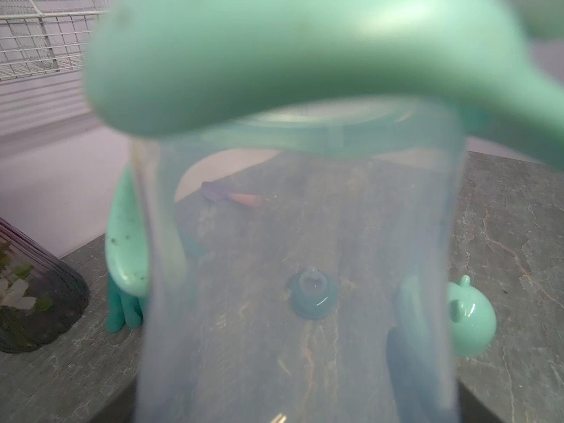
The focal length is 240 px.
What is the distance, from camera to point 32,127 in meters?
0.386

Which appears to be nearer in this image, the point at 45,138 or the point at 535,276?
the point at 535,276

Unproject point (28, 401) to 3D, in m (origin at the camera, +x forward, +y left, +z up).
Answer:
(0.265, 0.271, -0.190)

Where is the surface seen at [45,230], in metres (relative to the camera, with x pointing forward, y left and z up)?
(0.430, 0.414, -0.030)

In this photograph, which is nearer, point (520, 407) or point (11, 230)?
point (520, 407)

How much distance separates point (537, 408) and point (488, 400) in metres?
0.039

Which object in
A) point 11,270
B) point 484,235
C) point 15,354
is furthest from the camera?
point 484,235

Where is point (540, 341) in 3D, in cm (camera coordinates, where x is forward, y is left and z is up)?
(25.0, -28.1, -13.2)

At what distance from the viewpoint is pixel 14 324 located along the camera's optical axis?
29.1 centimetres

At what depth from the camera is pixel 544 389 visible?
220 mm

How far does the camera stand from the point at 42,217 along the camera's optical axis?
0.423 meters

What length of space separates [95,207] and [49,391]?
302 millimetres

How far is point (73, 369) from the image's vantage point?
28.5cm

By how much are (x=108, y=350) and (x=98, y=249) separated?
8.04 inches

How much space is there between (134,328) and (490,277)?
475 mm

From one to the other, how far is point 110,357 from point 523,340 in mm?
470

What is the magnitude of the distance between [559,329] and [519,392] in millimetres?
100

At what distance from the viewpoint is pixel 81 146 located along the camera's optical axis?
43.7 centimetres

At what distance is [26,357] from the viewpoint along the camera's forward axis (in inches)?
11.89

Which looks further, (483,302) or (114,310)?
(114,310)

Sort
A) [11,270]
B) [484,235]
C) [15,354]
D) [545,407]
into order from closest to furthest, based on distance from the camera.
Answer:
1. [545,407]
2. [11,270]
3. [15,354]
4. [484,235]

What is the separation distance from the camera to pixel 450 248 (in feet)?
1.164

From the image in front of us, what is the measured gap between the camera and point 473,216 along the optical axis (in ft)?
1.319
